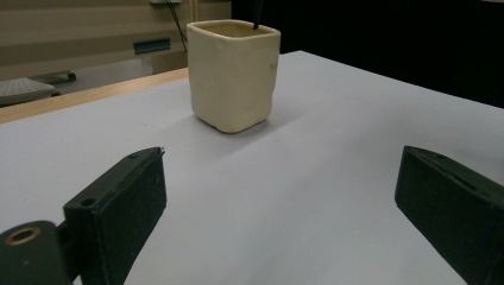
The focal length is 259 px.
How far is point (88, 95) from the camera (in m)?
0.400
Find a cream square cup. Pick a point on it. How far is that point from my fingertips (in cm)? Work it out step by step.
Where the fingertips would meet: at (274, 159), depth ≈ 11.4 cm
Cream square cup: at (234, 71), depth ≈ 25.1 cm
Forward = object depth - fingertip depth = 25.1 - 11.4 = 13.7 cm
Right of the fingertips ≈ -2.7 cm
Down from the fingertips ≈ -7.6 cm
Straight-line distance = √(forward² + right² + down²) = √(13.7² + (-2.7)² + (-7.6)²) = 15.9 cm
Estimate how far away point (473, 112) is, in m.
0.399
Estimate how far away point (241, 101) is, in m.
0.274
